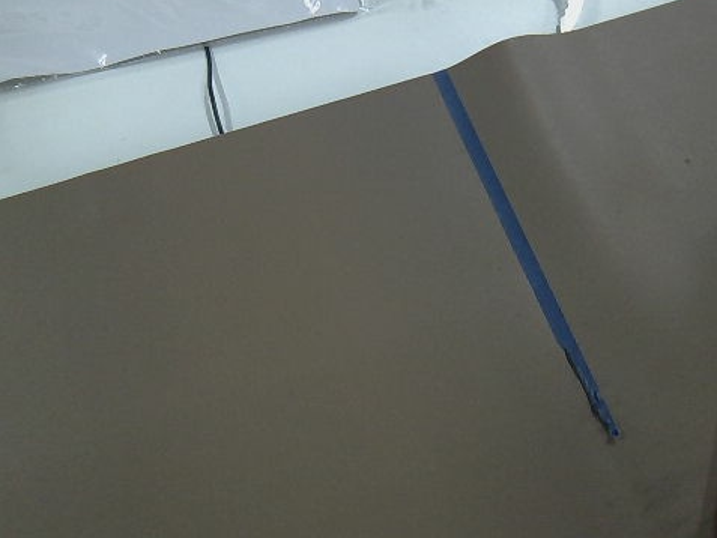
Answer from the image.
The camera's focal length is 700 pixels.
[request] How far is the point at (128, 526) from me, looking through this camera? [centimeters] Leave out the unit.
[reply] 35.5
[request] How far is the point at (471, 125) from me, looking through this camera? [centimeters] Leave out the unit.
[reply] 44.6
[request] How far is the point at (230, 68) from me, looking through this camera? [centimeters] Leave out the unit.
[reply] 59.6
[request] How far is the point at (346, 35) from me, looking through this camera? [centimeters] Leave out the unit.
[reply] 60.8
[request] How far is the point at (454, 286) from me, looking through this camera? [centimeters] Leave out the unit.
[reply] 40.3
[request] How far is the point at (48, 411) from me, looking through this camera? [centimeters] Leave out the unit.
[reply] 38.0
